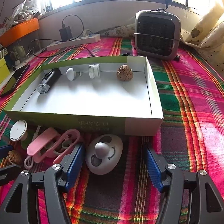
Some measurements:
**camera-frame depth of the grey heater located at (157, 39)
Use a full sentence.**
In this image, the depth of the grey heater located at (157, 39) is roughly 22.3 cm.

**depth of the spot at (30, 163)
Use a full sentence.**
In this image, the depth of the spot at (30, 163) is roughly 10.7 cm.

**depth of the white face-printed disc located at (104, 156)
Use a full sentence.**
In this image, the depth of the white face-printed disc located at (104, 156) is roughly 9.8 cm.

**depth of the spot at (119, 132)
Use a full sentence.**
In this image, the depth of the spot at (119, 132) is roughly 12.8 cm.

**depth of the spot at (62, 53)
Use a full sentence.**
In this image, the depth of the spot at (62, 53) is roughly 36.3 cm.

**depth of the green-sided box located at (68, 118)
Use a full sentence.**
In this image, the depth of the green-sided box located at (68, 118) is roughly 11.8 cm.

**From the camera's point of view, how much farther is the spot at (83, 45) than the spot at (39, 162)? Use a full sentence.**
Compared with the spot at (39, 162), the spot at (83, 45) is farther from the lens by 27.4 cm.

